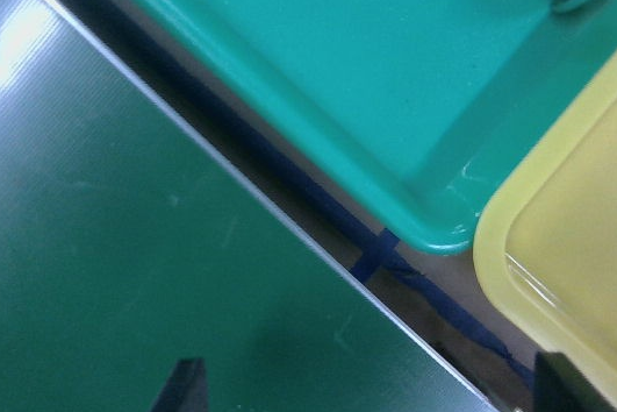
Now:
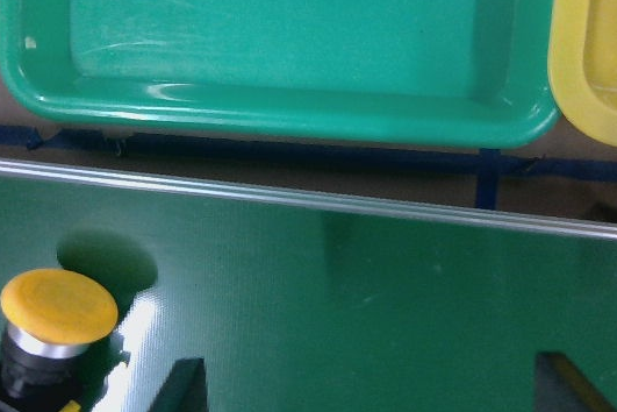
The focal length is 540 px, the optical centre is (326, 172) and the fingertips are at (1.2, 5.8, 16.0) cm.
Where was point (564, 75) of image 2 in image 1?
[498, 218]
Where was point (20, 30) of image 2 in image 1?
out of view
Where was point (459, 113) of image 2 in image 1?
[388, 186]
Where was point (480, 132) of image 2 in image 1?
[396, 214]
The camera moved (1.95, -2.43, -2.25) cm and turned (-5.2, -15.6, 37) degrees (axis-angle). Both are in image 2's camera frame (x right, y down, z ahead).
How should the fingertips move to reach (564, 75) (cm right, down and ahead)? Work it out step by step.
Same point in image 1: (498, 218)
Lens distortion: small
Corrected for the turn = (498, 218) rotated by (5.2, 15.6, -37) degrees = (646, -5)
Shift in x = 646 - 564 = 82 px
Pixels from centre = 646 - 326 = 320 px
Depth = (focal length · move right - pixels from centre · move ahead) / shift = (540 · 1.95 - 320 · (-2.25)) / 82 = (1053 - (-720)) / 82 = 1773 / 82 = 21.6 cm
Right of the camera = (x - centre x) · depth / focal length = (564 - 326) · 21.6 / 540 = 9.5 cm
Down from the camera = (y - centre y) · depth / focal length = (75 - 172) · 21.6 / 540 = -3.9 cm
From the fingertips = (right, down, depth) - fingertips = (9.5, -3.9, 21.6) - (1.2, 5.8, 16.0) = (8.3, -9.7, 5.6) cm
Would closing now pinch that exact spot? no
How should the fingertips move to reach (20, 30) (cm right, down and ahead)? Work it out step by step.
Same point in image 1: out of view, so can't triangulate
Estimated depth ≈ 24.1 cm
Right of the camera = (x - centre x) · depth / focal length = (20 - 326) · 24.1 / 540 = -13.7 cm
Down from the camera = (y - centre y) · depth / focal length = (30 - 172) · 24.1 / 540 = -6.3 cm
From the fingertips = (right, down, depth) - fingertips = (-13.7, -6.3, 24.1) - (1.2, 5.8, 16.0) = (-14.9, -12.1, 8.1) cm
Would closing now pinch that exact spot? no
